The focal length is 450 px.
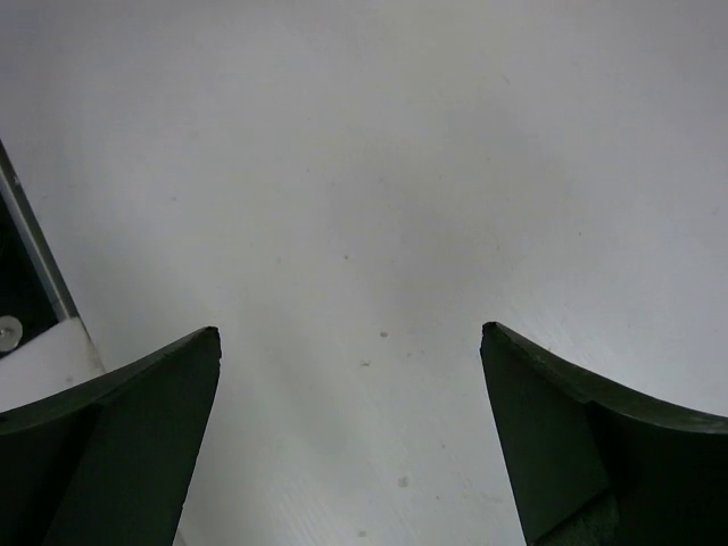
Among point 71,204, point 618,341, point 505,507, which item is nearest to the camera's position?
point 505,507

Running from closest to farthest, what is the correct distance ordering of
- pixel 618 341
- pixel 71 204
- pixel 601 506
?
1. pixel 601 506
2. pixel 618 341
3. pixel 71 204

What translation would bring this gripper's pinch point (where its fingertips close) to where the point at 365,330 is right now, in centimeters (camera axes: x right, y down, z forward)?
(0.5, 2.3, 20.3)

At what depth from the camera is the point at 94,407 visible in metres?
0.083

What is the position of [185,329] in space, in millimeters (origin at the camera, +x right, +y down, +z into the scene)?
(-146, 43, 363)

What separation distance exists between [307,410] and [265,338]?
0.065 meters

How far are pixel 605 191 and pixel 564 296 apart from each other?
96 millimetres

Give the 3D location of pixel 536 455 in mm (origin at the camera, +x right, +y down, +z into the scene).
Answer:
(38, 41, 101)

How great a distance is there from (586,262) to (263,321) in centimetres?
26.0

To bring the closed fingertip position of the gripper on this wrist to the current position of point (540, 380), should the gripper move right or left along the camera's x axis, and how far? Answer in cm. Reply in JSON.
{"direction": "right", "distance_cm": 4.3}

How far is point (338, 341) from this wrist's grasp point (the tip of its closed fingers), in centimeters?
20.6

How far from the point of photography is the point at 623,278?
347 mm

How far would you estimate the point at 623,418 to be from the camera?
0.071 meters

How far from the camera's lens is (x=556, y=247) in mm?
357

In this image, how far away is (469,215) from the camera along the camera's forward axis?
0.369m

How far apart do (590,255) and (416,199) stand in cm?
14.5

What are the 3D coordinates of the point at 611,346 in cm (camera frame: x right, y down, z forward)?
(18.4, 5.3, 33.6)

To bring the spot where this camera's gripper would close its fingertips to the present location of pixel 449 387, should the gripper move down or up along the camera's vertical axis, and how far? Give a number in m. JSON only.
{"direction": "down", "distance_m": 0.064}

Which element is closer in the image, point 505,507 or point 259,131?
point 505,507

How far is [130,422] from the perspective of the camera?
9.3cm

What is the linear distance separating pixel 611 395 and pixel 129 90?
0.480 metres

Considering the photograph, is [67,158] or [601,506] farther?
[67,158]

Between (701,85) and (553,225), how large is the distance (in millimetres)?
186

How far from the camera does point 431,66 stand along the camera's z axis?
16.01 inches

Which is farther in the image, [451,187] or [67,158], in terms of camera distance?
[67,158]

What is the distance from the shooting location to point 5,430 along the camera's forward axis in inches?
2.79

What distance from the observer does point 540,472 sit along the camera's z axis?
98mm
